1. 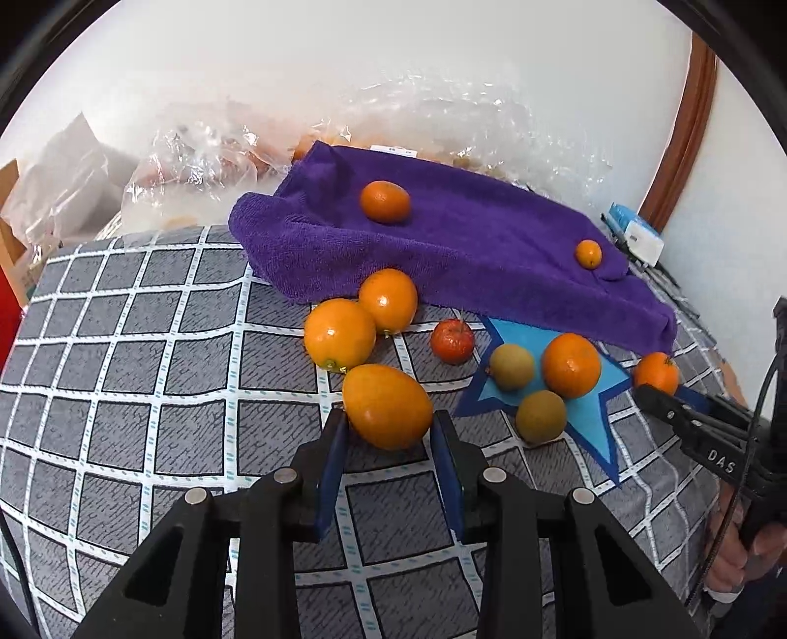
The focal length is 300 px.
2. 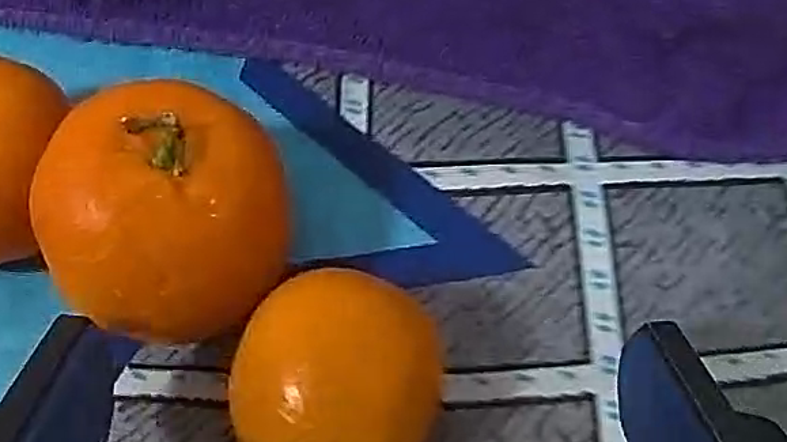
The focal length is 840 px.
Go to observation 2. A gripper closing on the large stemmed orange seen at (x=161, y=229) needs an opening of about 1.6 in.
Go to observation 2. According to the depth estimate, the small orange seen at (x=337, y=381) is 4.3 in from the camera.
